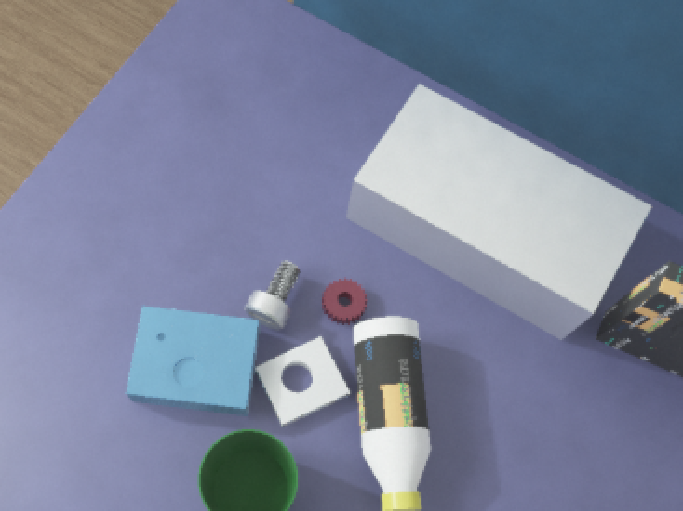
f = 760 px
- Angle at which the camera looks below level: 66 deg
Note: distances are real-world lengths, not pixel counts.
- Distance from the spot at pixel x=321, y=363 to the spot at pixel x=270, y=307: 65 mm
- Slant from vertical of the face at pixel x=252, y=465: 90 deg
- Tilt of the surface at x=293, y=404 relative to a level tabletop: 1 deg
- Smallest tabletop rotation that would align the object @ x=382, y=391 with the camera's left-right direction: 86 deg
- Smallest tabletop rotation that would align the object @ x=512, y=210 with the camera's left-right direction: 31 deg
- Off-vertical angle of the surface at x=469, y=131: 90 deg
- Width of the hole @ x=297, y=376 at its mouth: 27 mm
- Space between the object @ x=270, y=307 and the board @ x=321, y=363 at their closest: 20 mm
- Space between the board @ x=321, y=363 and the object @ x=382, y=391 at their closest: 8 mm
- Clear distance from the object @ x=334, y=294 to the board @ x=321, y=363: 20 mm
